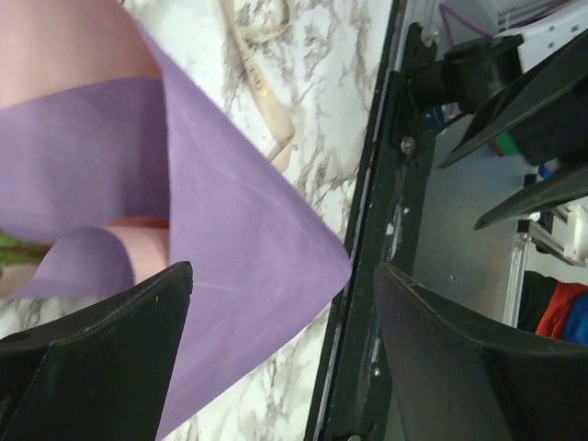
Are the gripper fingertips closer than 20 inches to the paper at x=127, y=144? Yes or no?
Yes.
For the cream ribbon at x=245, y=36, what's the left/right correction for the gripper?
1.8 inches to the left.
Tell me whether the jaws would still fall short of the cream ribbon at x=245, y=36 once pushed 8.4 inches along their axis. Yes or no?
Yes.
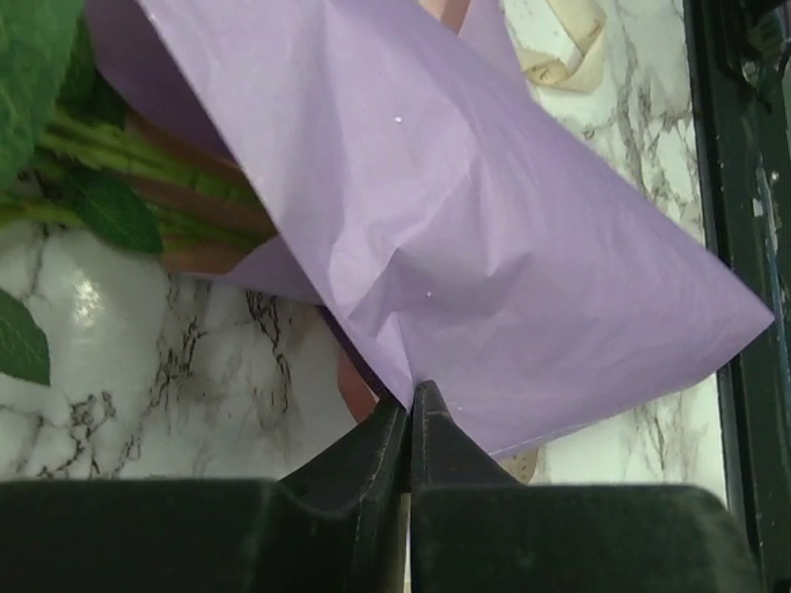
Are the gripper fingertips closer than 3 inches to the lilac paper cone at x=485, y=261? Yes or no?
Yes.
